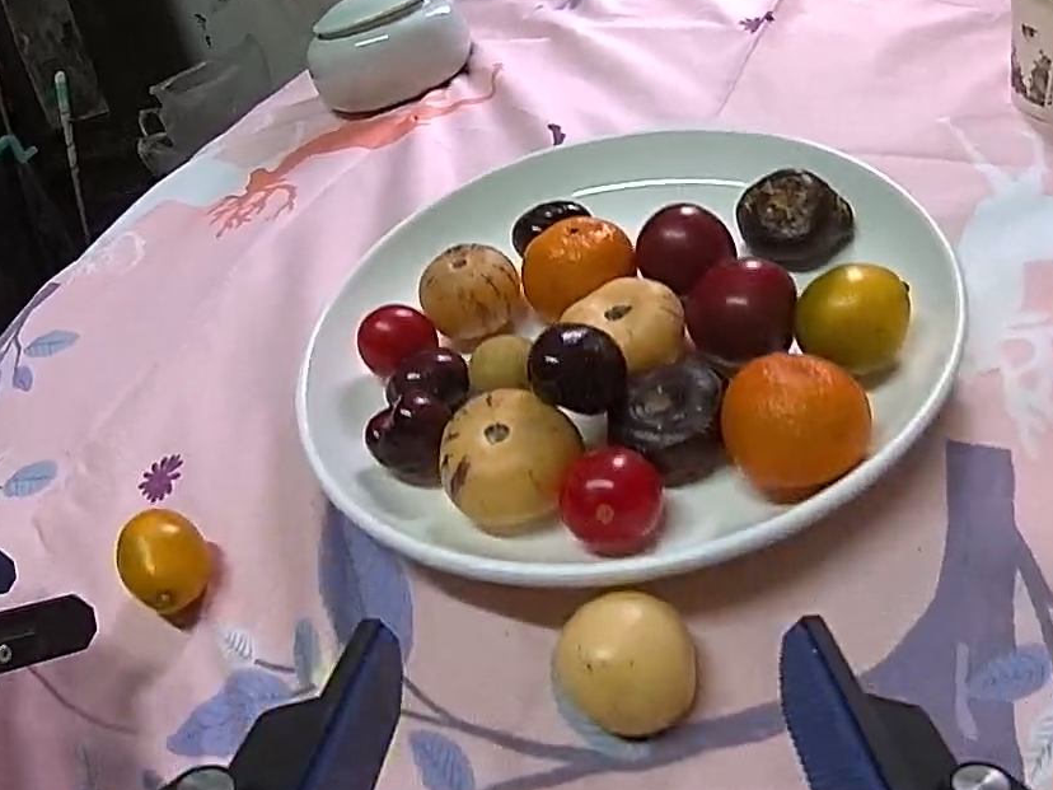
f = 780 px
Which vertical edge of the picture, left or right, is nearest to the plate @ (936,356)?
Right
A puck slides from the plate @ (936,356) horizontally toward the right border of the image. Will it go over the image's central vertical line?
No
